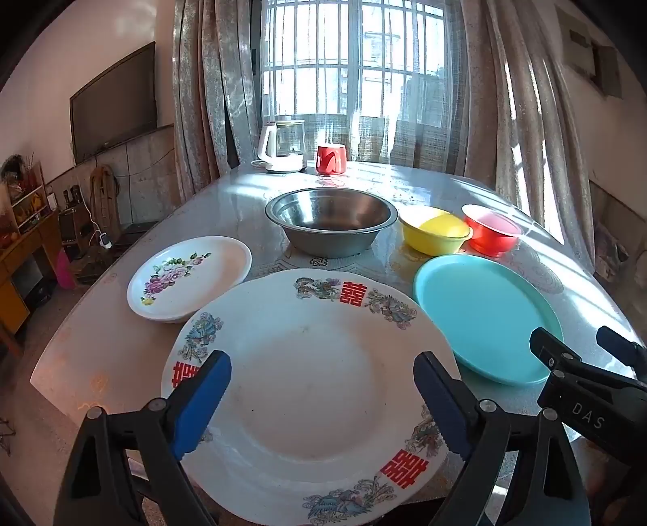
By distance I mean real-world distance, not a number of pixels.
Going straight from the point at (159, 139) to the point at (508, 286) covers one thousand six hundred eighty-eight millimetres.
Of the two, the point at (508, 328) and the point at (159, 139), the one nearest the camera is the point at (508, 328).
The image puts the point at (508, 286) at a depth of two hundred sixty-nine millimetres.
